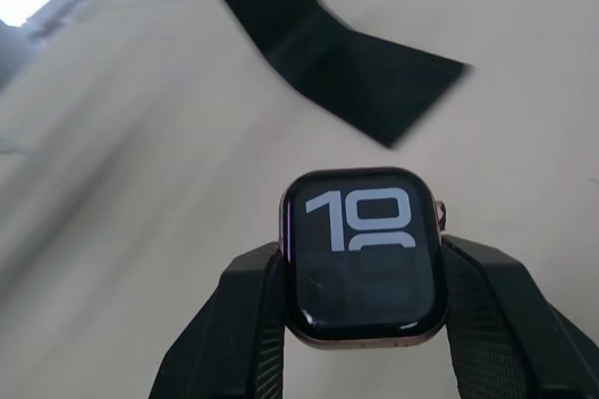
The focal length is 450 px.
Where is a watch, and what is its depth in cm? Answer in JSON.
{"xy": [357, 229], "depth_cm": 9.5}
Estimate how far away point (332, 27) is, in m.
0.279
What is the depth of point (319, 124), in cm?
24.1
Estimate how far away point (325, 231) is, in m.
0.095
